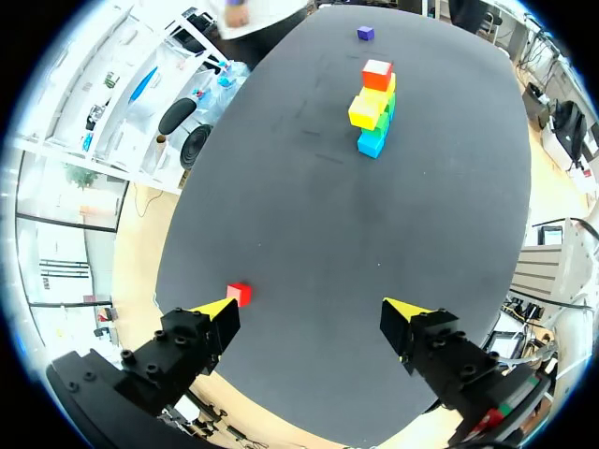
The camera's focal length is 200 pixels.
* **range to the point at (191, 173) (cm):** 39.3
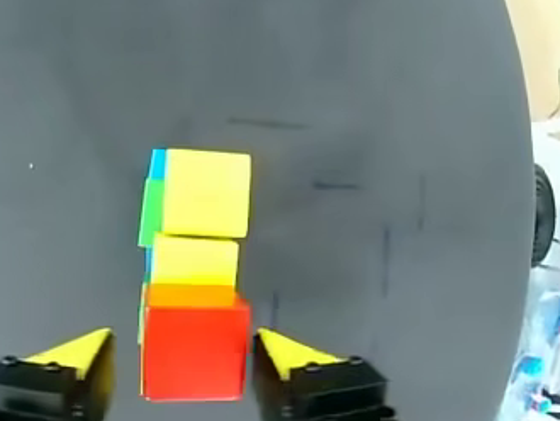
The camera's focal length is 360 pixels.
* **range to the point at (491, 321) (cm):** 29.3
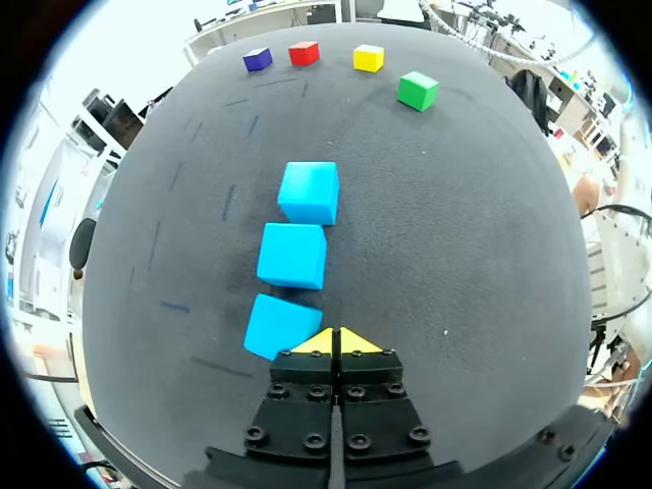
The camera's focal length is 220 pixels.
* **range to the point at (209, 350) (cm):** 11.9
